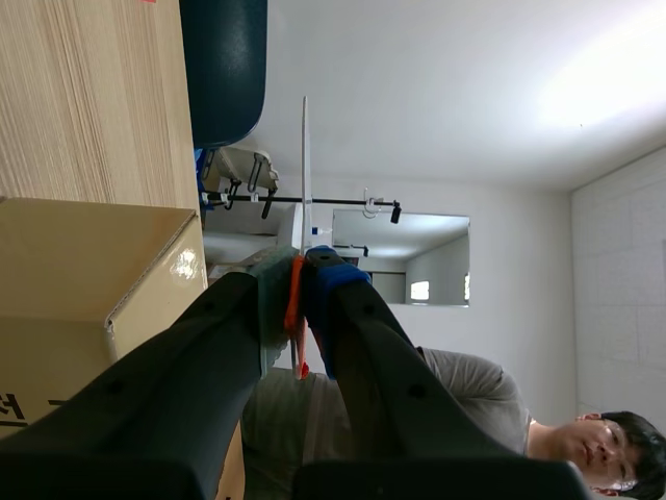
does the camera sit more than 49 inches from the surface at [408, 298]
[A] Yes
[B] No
A
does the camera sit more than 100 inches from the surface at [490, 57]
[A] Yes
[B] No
B
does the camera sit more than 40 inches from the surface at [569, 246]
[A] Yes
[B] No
A
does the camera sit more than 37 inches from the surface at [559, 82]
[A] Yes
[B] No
A
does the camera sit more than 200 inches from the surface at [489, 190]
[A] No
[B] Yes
A
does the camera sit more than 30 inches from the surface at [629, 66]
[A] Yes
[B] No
A
